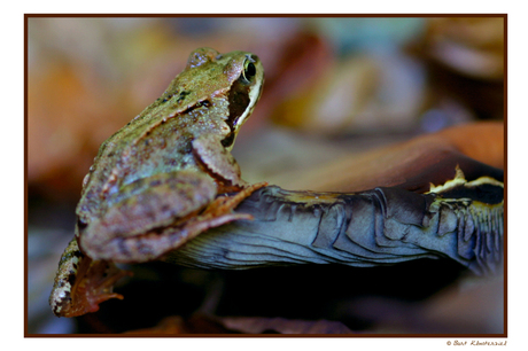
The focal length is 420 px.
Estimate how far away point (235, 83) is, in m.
0.081
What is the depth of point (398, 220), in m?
0.062
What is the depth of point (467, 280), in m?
0.070
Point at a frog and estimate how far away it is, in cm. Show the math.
Pixel: (162, 179)
Endpoints: (59, 314), (254, 55)
Size in the image = √((254 − 59)² + (314 − 55)²) = 324 px
Physical size ≈ 5.3 cm
Depth = focal length × physical size / size in the image = 420 × 5.3 / 324 = 6.9 cm
